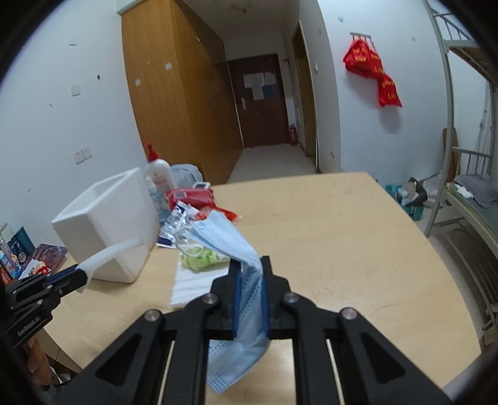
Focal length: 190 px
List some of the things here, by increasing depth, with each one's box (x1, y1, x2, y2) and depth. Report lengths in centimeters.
white paper towel: [170, 256, 229, 308]; 26.6 cm
white foam box: [51, 168, 159, 283]; 28.2 cm
green plastic wrapper: [181, 247, 230, 271]; 29.0 cm
red plastic bag: [213, 206, 239, 222]; 40.4 cm
clear plastic bottle: [144, 176, 171, 226]; 42.4 cm
red plastic bag: [167, 188, 216, 210]; 44.4 cm
red plastic bag: [378, 74, 402, 107]; 100.4 cm
wooden wardrobe: [122, 0, 242, 185]; 126.5 cm
red fire extinguisher: [289, 124, 298, 145]; 367.0 cm

